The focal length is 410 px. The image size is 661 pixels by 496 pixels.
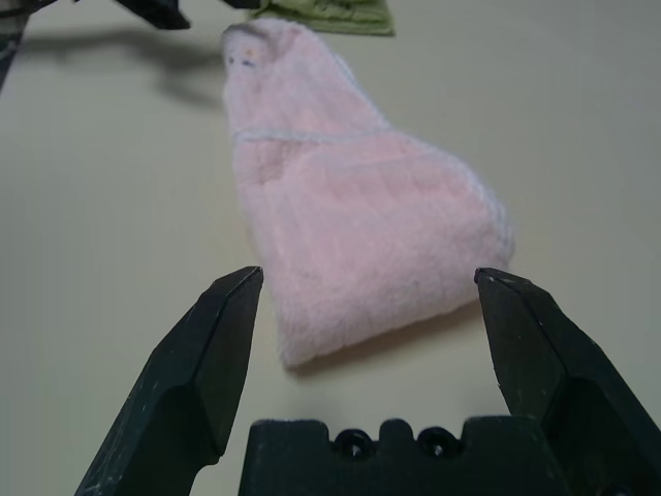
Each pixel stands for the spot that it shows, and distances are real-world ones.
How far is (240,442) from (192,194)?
0.15 m

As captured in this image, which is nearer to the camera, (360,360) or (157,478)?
(157,478)

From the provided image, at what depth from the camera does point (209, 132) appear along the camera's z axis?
297mm

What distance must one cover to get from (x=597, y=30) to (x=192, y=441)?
0.68 metres

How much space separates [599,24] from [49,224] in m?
0.69

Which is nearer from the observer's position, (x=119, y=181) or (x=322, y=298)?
(x=322, y=298)

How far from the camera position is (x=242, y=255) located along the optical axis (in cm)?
22.0

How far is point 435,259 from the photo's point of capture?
0.583 feet

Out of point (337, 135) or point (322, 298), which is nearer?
point (322, 298)

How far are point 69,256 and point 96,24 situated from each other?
0.33 m

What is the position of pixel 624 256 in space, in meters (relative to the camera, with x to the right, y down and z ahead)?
(0.183, 0.005, 0.246)

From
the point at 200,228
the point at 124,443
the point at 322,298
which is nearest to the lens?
the point at 124,443

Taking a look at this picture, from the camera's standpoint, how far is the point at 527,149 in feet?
1.05

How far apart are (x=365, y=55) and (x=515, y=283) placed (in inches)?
14.76

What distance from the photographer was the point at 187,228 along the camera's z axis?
0.23 metres

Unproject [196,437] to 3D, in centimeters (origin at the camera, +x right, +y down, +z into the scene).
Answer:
(-2.6, 3.8, 8.2)

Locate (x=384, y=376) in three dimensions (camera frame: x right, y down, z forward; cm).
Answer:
(2.7, 5.7, 18.1)

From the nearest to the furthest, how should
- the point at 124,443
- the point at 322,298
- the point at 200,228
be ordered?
the point at 124,443
the point at 322,298
the point at 200,228

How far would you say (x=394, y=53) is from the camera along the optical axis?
16.76 inches

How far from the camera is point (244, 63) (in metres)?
0.32

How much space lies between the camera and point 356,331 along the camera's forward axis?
173 millimetres

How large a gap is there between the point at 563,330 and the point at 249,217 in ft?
0.53

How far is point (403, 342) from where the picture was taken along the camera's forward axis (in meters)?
0.19
